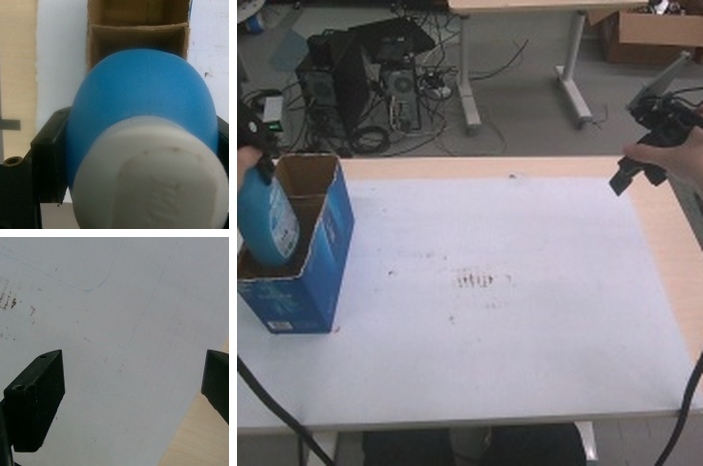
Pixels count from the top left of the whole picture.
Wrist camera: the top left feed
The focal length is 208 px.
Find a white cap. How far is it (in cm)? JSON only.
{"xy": [148, 183], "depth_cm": 5.3}
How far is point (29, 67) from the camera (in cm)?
39.8
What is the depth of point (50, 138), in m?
0.079
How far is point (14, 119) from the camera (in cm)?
41.8
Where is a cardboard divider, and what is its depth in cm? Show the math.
Location: (136, 30)
Opposite edges: (87, 35), (188, 35)
Apparent span = 188 - 87 = 101 px
Actual span ≈ 9.9 cm
Distance from the camera = focal length · actual span / apparent span = 208 · 9.9 / 101 = 20.4 cm
